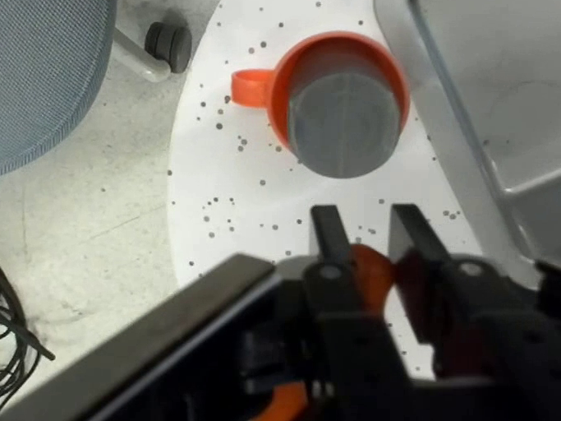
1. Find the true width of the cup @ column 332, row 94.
58 mm
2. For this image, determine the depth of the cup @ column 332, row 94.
216 mm
